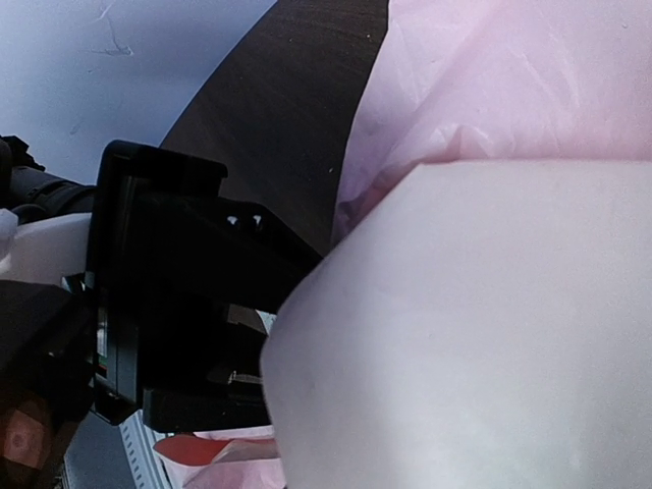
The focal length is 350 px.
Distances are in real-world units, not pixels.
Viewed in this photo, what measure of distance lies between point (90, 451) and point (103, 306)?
0.56 m

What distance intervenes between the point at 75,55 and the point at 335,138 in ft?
1.60

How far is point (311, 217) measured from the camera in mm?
265

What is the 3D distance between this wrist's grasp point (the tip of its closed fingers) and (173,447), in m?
0.11

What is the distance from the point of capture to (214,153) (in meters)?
0.39

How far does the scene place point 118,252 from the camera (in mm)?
85

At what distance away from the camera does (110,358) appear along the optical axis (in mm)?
89

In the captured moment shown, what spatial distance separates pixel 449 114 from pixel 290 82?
0.31 metres

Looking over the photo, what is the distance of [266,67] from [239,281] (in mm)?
383

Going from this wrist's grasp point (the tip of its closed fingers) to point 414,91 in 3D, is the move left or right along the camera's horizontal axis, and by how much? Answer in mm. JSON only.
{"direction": "right", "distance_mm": 24}

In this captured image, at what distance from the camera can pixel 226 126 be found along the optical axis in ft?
1.30

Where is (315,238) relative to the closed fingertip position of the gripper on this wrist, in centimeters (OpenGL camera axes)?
(-1.3, 5.7, -16.4)

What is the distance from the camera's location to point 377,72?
11.0 centimetres

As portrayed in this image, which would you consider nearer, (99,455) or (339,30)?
(339,30)

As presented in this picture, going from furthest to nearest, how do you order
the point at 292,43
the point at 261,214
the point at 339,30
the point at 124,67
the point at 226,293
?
the point at 124,67
the point at 292,43
the point at 339,30
the point at 261,214
the point at 226,293

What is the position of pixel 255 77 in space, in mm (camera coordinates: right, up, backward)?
(-96, 207, -396)

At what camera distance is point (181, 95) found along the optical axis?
0.53 meters

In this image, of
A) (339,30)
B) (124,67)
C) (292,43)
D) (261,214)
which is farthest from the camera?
(124,67)

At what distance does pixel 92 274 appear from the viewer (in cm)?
8.9

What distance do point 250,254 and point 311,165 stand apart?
0.685 ft

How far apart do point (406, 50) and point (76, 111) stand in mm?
607

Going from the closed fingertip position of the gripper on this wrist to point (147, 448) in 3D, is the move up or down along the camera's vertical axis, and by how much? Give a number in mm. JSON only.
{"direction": "down", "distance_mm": 181}

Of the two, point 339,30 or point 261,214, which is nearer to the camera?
point 261,214

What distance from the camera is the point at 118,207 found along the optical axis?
0.280ft

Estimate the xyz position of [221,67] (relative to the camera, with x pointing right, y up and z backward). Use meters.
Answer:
(-0.172, 0.275, -0.478)

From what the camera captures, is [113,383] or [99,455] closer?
[113,383]

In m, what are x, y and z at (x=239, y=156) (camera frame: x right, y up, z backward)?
(-0.097, 0.092, -0.353)
